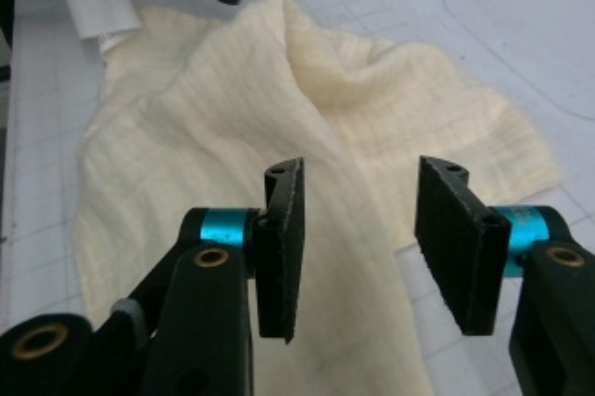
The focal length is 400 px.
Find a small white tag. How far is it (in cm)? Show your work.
Location: (104, 11)
Edge pixels: (75, 23), (128, 0)
Size in pixels = sqrt((128 - 75)^2 + (23 - 0)^2) = 58 px
True size ≈ 3.5 cm
Depth = focal length * true size / size in pixels = 400 * 3.5 / 58 = 24.1 cm
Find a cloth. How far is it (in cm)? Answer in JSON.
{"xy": [236, 139], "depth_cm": 17.8}
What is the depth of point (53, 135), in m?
0.215
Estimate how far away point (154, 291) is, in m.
0.069
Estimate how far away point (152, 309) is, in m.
0.068
